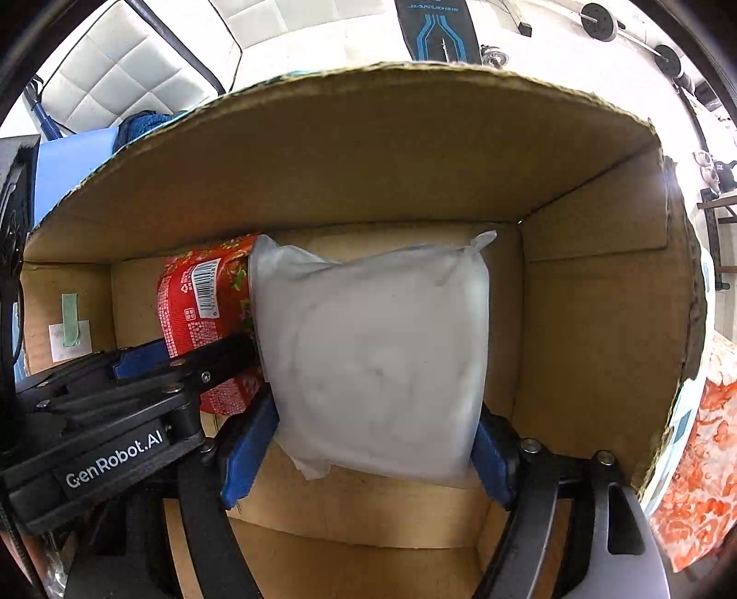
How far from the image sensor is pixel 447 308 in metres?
0.085

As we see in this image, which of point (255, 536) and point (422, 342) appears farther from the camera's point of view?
point (255, 536)

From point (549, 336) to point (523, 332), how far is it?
2.3 centimetres

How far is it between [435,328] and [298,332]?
47 mm

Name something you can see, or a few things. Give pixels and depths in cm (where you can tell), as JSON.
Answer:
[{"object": "red pack", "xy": [198, 300], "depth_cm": 12.0}, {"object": "soft white bag", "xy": [378, 360], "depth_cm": 9.0}, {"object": "box", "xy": [368, 161]}]

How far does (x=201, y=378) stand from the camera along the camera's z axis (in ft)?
0.280

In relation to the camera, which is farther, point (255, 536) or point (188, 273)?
point (255, 536)

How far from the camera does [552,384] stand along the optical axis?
10.4 centimetres

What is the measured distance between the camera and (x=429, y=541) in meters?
0.161

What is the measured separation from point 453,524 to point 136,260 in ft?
1.014

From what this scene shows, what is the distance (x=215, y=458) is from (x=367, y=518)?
146 millimetres

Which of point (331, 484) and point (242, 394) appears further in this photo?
point (331, 484)

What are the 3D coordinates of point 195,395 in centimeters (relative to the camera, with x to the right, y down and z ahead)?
(-5.8, 2.7, 7.9)

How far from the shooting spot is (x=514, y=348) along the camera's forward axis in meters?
0.134

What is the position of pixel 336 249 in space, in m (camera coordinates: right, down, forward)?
(-0.017, -0.034, 0.144)

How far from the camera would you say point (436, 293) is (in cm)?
8.6

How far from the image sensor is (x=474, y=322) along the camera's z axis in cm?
8.3

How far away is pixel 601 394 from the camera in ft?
0.232
